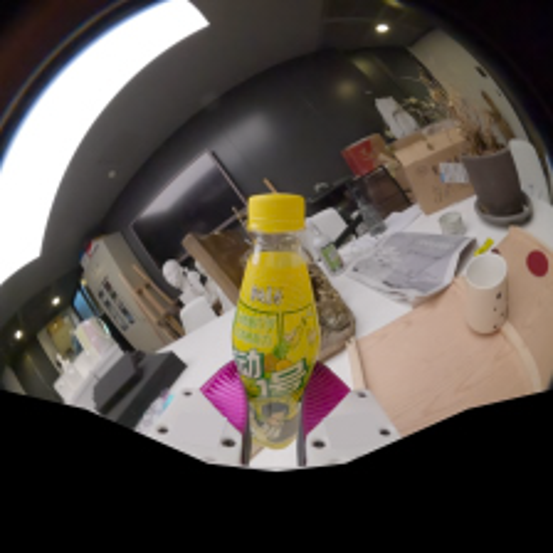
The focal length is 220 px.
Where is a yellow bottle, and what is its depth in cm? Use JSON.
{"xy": [275, 329], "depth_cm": 9.7}
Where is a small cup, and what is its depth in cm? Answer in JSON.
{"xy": [455, 220], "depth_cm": 42.3}
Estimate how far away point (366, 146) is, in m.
1.626
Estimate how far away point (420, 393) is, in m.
0.230
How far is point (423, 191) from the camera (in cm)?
63.4
